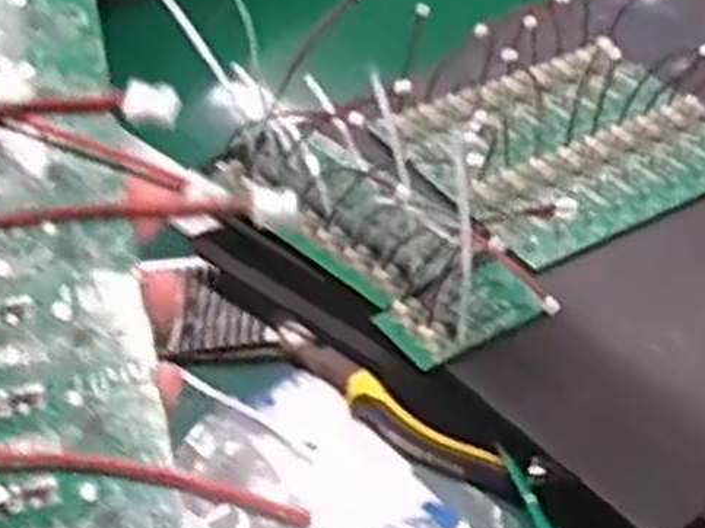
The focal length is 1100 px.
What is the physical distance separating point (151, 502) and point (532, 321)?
0.331 metres

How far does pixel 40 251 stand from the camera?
27.8 cm

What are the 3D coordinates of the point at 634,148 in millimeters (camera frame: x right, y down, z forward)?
(175, -72, 667)

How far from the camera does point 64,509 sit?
25.4 cm

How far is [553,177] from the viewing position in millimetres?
645

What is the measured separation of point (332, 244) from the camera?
597 millimetres

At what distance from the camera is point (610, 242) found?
1.985 ft

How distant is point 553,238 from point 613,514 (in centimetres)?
17.5

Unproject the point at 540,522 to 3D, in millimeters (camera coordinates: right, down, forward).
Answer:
(88, 121, 497)

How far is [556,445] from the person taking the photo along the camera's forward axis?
503 millimetres

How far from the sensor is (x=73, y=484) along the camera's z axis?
25.5cm

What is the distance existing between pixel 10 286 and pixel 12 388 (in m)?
0.026

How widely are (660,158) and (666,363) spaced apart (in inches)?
6.75

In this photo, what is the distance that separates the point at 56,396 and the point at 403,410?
320mm

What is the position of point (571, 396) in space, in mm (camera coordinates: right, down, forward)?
(107, 64, 521)

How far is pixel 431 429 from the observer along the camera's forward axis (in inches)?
21.86

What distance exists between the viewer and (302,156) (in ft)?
1.964

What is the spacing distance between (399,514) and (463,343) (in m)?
0.089
